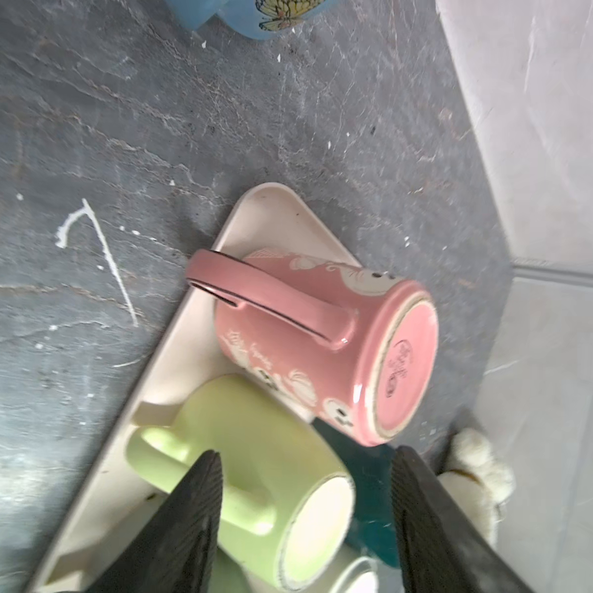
Centering the tool tip on the pink mug at pixel <329, 328> calls for a sideways translation of 0.010 meters right.
The horizontal offset in the image from the tool tip to the blue mug at pixel <257, 19> is 0.028 meters left.
The axial distance from the jaws to the pink mug at pixel <329, 328> is 0.065 meters.
The distance from the fingertips to the handle at pixel <231, 278> is 0.090 meters.
To center the tray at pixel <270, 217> on the tool axis, the gripper moves 0.027 meters left and 0.018 meters up.
